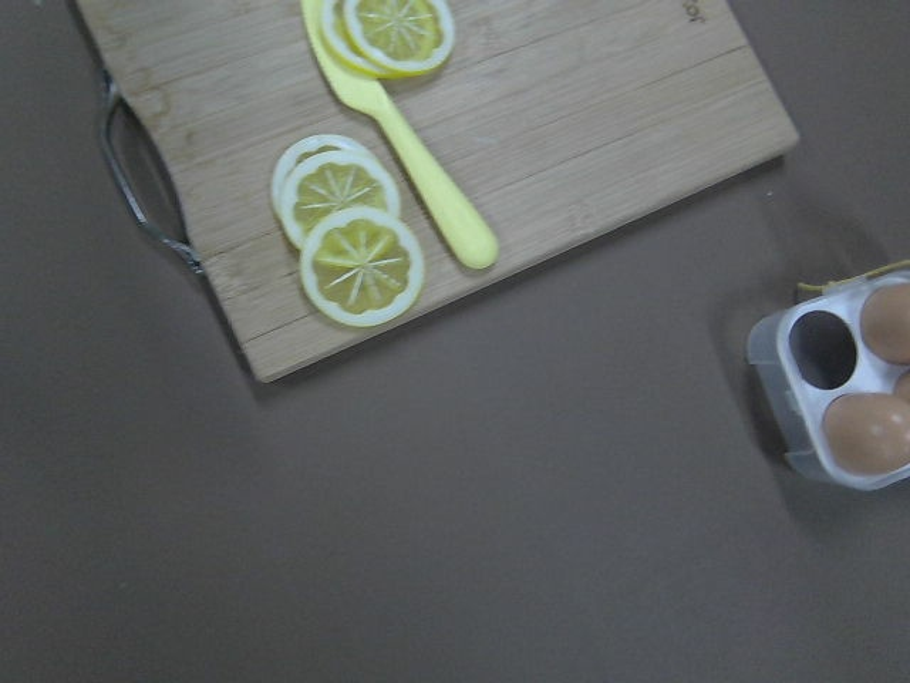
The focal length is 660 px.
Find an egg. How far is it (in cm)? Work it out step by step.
Pixel: (863, 426)
Endpoints: (866, 393), (866, 474)
Size in pixels = 474 − 393 = 81 px
Real size ≈ 4.0 cm
Distance from the camera = focal length × real size / size in pixels = 660 × 4.0 / 81 = 32.6 cm
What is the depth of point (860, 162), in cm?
40.2
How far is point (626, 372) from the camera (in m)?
0.362
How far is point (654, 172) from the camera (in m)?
0.363
